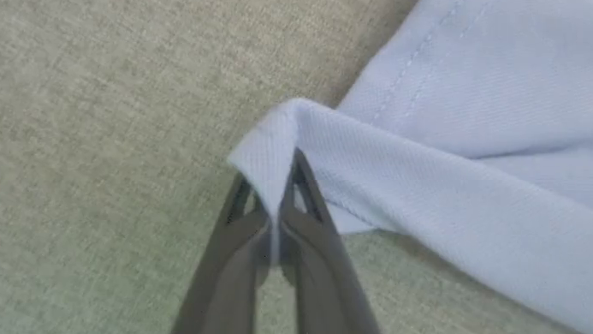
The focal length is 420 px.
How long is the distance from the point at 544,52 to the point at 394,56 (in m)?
0.048

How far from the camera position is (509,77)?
131 mm

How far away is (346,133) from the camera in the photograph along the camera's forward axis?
112 millimetres

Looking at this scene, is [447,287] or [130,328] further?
[447,287]

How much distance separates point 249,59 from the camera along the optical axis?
0.122m

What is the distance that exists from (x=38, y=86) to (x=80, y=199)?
0.033 m

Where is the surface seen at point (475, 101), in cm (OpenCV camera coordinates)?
(5.3, -2.0, 12.9)

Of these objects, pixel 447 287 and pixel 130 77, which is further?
pixel 447 287

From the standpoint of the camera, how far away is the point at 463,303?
0.450ft

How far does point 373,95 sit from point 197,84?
0.051 meters

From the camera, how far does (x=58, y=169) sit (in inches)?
4.28

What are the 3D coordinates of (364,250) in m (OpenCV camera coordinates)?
(0.019, 0.024, 0.130)

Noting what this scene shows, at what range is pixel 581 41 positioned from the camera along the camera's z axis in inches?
5.29

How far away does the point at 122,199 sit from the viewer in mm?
112

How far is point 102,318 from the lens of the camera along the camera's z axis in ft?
0.368

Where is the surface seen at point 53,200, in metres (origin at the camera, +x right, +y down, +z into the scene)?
(-0.065, 0.009, 0.108)

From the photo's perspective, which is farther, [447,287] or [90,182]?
[447,287]

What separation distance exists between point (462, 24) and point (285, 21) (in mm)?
53

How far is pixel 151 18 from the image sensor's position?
0.380 feet

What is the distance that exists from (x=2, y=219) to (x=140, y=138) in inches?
1.63

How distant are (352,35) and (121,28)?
6.9cm
